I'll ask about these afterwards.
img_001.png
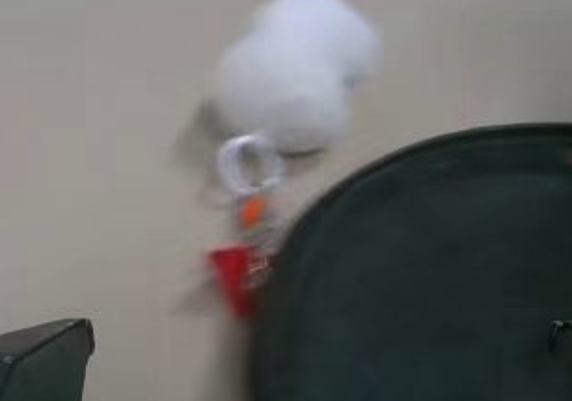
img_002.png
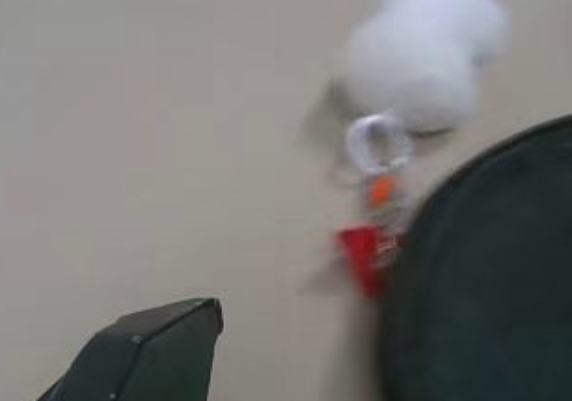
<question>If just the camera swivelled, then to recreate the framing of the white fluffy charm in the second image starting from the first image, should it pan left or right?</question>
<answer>left</answer>
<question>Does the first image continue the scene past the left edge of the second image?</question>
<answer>no</answer>
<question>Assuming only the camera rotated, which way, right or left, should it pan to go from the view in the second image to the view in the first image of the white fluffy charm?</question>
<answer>right</answer>
